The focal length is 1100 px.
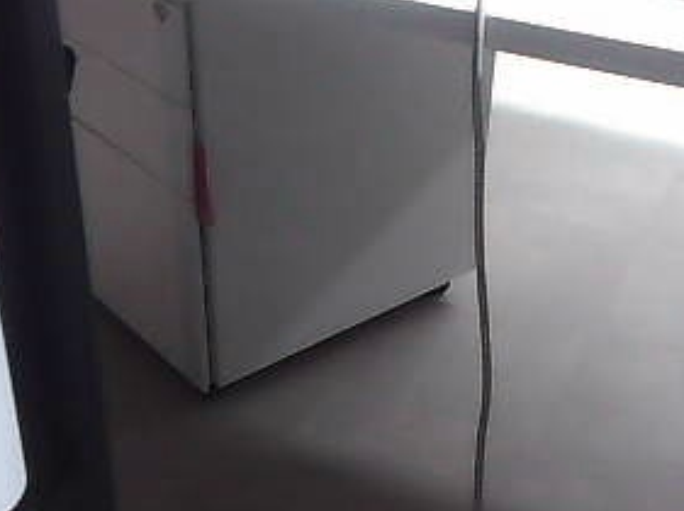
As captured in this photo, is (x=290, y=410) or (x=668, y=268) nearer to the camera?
(x=290, y=410)

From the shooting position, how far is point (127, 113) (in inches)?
55.36

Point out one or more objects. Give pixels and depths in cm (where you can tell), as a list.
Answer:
- cable [483, 312]
- drawer cabinet [286, 166]: 146.4 cm

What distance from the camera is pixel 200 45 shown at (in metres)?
1.286

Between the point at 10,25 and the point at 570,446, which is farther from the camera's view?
the point at 570,446

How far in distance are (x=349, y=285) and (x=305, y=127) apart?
0.301 meters

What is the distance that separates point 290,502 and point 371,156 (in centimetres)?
49.7

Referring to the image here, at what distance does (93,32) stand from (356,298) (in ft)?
1.842

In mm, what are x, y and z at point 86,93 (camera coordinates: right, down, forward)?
(-330, -209, 1450)

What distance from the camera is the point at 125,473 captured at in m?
1.438

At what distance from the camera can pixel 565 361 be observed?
165.1 centimetres

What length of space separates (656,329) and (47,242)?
1.440 meters

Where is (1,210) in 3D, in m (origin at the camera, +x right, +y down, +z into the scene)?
(-0.123, -0.016, 0.406)

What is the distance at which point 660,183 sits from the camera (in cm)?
213.3

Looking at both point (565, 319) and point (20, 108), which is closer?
point (20, 108)

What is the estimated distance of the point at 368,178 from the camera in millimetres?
1584

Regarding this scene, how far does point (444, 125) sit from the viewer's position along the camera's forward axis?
5.391 ft

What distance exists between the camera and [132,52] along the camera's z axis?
1342 mm
